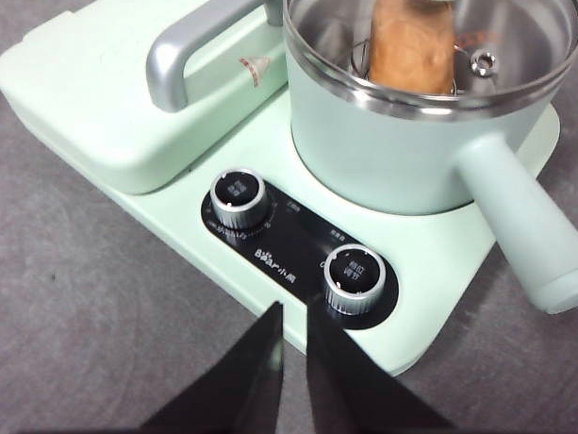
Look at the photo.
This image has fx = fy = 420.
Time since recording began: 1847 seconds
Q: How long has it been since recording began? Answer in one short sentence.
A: It has been 1847 seconds since recording began.
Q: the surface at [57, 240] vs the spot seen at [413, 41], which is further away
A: the surface at [57, 240]
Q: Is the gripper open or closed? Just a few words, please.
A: Nearly closed, with a narrow gap
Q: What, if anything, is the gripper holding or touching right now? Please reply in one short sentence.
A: The gripper doesn't appear to be holding anything.
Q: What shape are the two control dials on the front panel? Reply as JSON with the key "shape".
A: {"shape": "round"}
